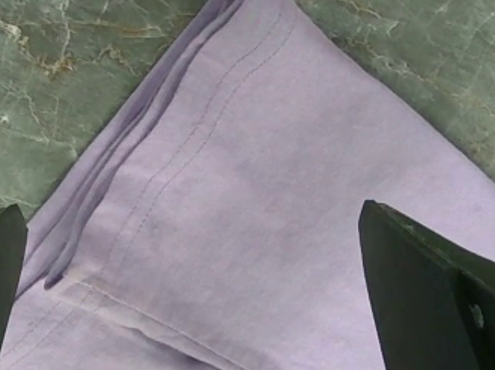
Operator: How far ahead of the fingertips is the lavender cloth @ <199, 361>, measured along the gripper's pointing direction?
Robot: approximately 8 millimetres
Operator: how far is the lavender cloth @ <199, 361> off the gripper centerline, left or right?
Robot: 3 millimetres right
